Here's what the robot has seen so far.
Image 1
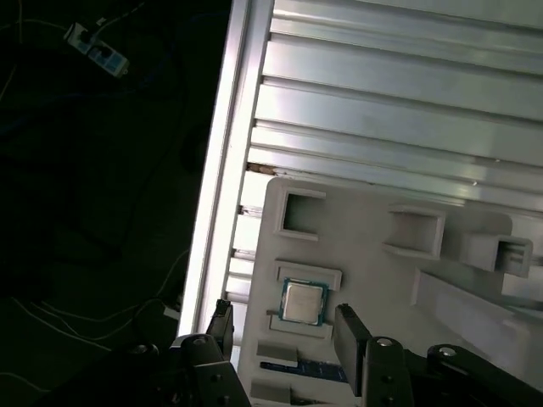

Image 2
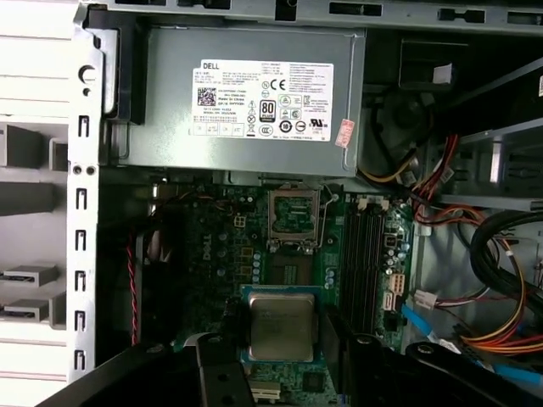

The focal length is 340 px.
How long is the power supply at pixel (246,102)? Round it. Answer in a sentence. At its longest, the power supply at pixel (246,102) measures roughly 12 cm.
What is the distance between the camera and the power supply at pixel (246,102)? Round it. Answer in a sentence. The depth of the power supply at pixel (246,102) is 19 cm.
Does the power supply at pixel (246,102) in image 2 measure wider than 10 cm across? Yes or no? No.
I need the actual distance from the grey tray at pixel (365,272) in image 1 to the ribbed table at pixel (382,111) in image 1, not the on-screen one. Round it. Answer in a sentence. The segment joining the grey tray at pixel (365,272) in image 1 and the ribbed table at pixel (382,111) in image 1 has a length of 14 cm.
